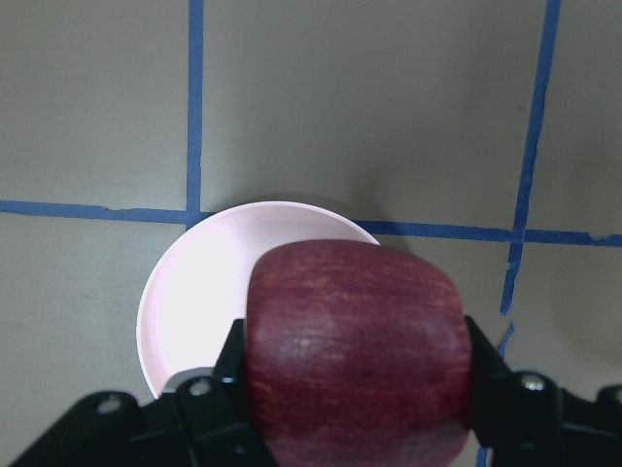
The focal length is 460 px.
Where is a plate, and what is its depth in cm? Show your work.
Pixel: (192, 299)
Edges: (137, 345), (321, 208)
Apparent span = √((321 − 137)² + (345 − 208)²) = 229 px
Physical span ≈ 15.9 cm
Depth = focal length × physical span / apparent span = 460 × 15.9 / 229 = 31.9 cm
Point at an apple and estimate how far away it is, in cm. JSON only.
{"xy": [357, 354], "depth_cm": 11.4}
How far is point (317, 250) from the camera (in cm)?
13.5
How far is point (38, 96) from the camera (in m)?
0.311
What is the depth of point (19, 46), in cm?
30.4
